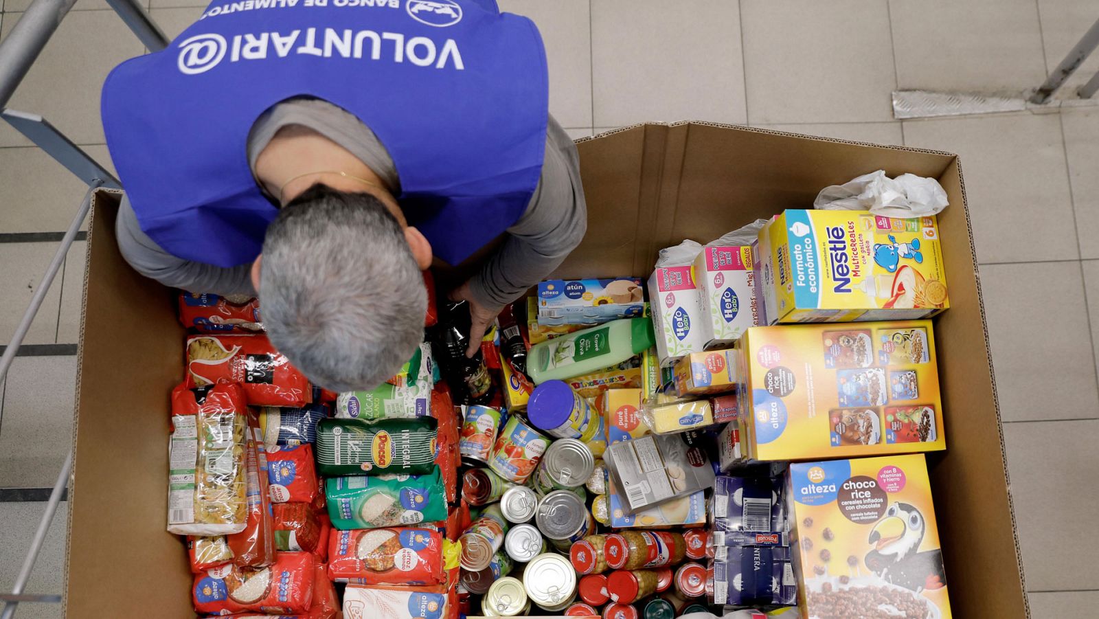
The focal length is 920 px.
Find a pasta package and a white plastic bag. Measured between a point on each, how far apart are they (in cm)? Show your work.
Pasta package: at (208, 461), depth: about 128.9 cm
White plastic bag: at (885, 196), depth: about 128.5 cm
Difference across the image: about 101.6 cm
Depth difference = 128.9 - 128.5 = 0.4 cm
Distance = sqrt(difference across the image^2 + depth difference^2) = sqrt(101.6^2 + 0.4^2) = 101.6 cm
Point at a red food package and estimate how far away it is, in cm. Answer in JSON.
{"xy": [246, 368], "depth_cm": 134.9}
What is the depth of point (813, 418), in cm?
127.8
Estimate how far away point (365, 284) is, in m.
0.82
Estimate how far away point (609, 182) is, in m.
1.36
